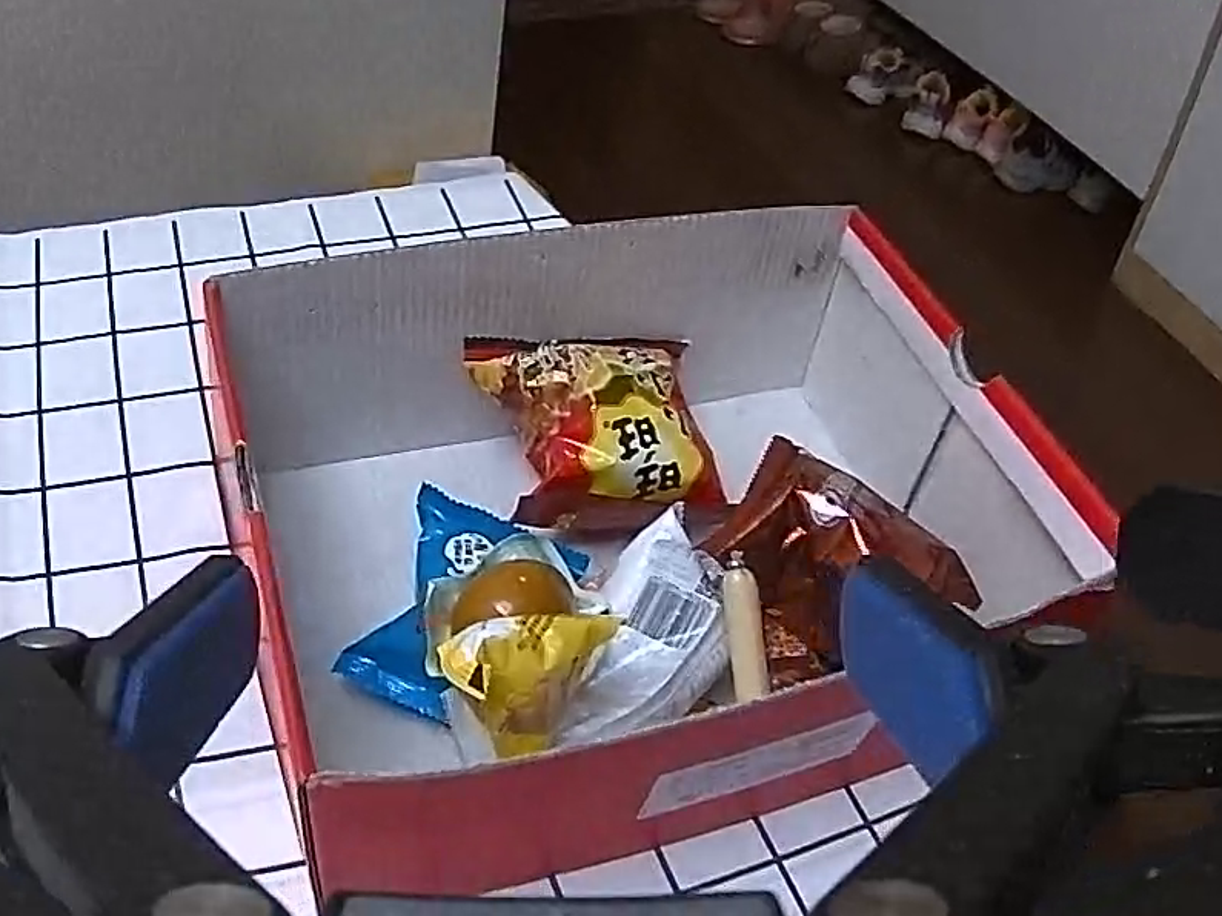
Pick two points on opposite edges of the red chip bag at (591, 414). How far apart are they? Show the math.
Physical span: about 6.3 cm
Opposite edges: (583, 343), (602, 497)
Span in pixels = sqrt((602 - 583)^2 + (497 - 343)^2) = 155 px
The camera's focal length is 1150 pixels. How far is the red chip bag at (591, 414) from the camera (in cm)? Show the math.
Depth = focal length * physical span / span in pixels = 1150 * 6.3 / 155 = 46.7 cm
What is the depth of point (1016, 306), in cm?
195.3
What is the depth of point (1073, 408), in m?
1.750
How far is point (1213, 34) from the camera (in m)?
1.703
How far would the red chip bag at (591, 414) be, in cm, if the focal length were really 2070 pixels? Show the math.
Depth = focal length * physical span / span in pixels = 2070 * 6.3 / 155 = 84.1 cm
